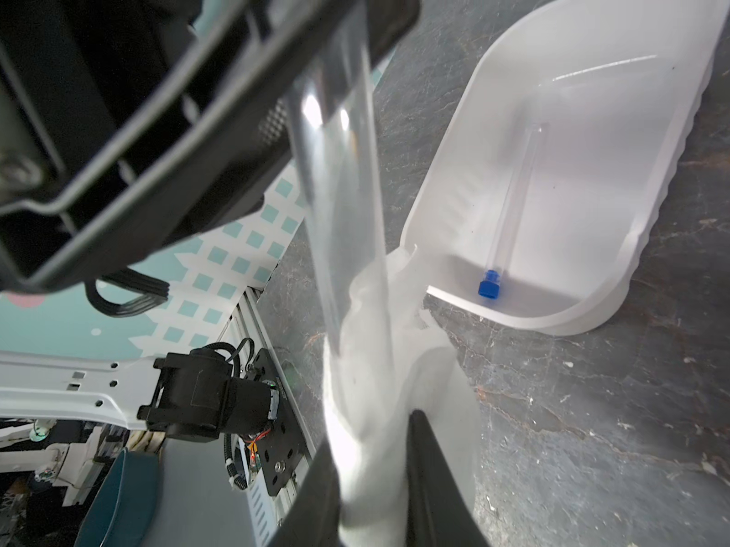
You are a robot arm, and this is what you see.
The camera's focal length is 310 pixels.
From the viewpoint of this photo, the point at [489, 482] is 22 cm away.
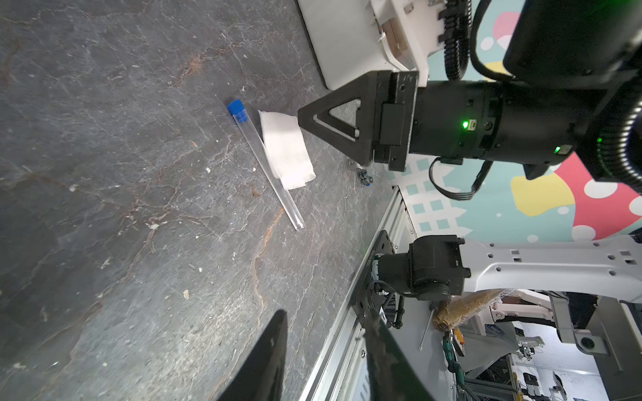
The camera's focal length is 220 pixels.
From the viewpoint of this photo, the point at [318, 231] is 32 cm away.
